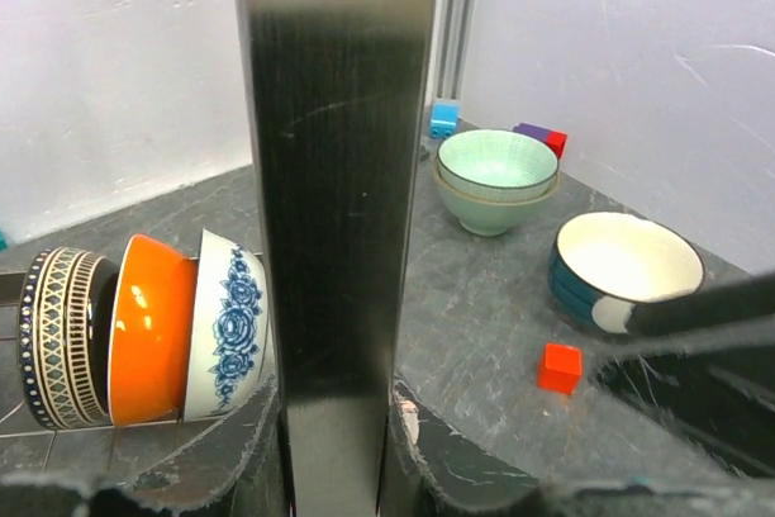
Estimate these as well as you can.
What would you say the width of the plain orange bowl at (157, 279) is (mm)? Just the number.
39
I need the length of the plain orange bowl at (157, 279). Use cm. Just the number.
10.2
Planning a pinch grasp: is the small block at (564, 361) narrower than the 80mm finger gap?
yes
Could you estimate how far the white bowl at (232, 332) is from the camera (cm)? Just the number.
29.3
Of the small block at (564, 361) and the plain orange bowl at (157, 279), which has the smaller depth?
plain orange bowl
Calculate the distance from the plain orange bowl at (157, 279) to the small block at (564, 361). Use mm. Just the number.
289
